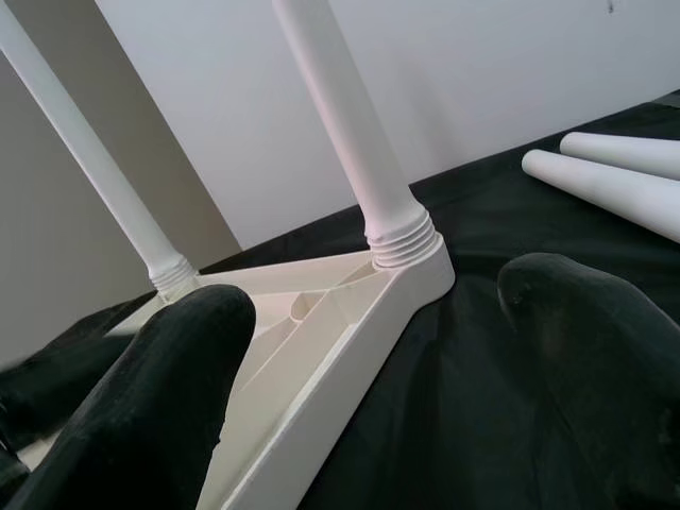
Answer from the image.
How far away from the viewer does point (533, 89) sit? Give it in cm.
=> Roughly 40.9 centimeters from the viewpoint.
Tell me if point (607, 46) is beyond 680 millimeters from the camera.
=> No
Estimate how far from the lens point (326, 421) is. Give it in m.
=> It's roughly 0.219 meters from the lens.
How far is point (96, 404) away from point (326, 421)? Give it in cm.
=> About 17.3 centimeters, straight-line.
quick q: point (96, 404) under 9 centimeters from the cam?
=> Yes
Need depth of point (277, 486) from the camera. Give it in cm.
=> Roughly 18.9 centimeters from the viewpoint.
